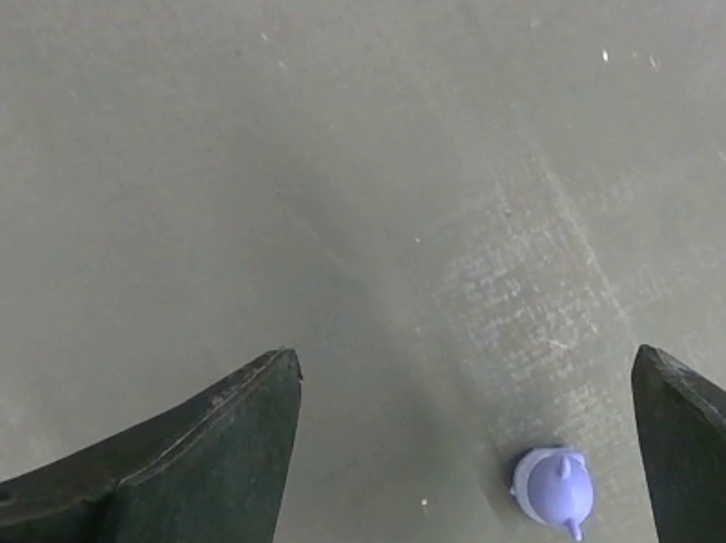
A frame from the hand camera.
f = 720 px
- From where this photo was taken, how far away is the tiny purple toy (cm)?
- about 18.0 centimeters
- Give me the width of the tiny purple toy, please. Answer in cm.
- about 2.3 centimeters
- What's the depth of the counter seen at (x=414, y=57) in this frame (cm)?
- about 20.4 centimeters
